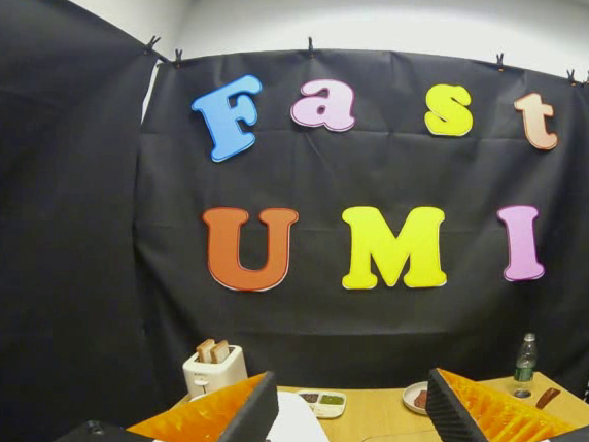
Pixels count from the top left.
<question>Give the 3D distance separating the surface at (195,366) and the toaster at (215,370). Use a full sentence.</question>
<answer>The real-world distance between the surface at (195,366) and the toaster at (215,370) is approximately 0.06 m.</answer>
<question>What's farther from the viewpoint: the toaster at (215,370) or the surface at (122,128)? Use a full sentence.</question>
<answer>Of the toaster at (215,370) and the surface at (122,128), the one with the larger depth is the surface at (122,128).</answer>
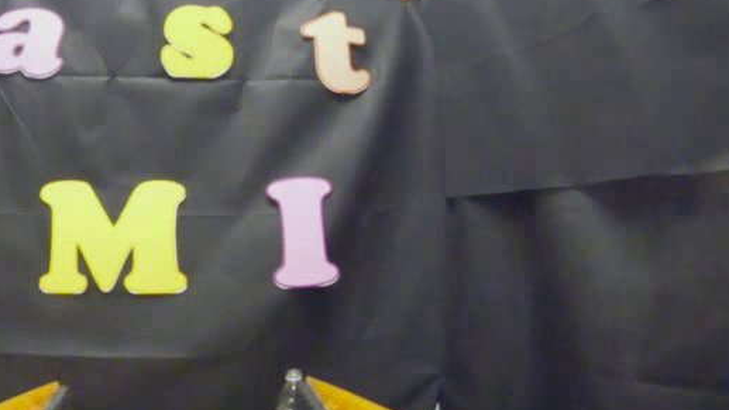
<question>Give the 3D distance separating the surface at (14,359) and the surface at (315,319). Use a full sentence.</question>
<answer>The real-world distance between the surface at (14,359) and the surface at (315,319) is approximately 0.77 m.</answer>
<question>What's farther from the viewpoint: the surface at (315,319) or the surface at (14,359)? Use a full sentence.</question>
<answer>Of the surface at (315,319) and the surface at (14,359), the one with the larger depth is the surface at (315,319).</answer>
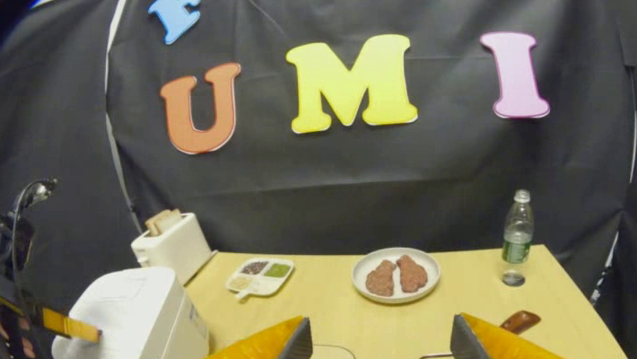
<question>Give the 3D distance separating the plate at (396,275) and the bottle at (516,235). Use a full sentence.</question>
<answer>The real-world distance between the plate at (396,275) and the bottle at (516,235) is approximately 0.29 m.</answer>
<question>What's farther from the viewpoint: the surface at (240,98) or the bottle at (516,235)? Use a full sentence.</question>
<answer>Of the surface at (240,98) and the bottle at (516,235), the one with the larger depth is the surface at (240,98).</answer>
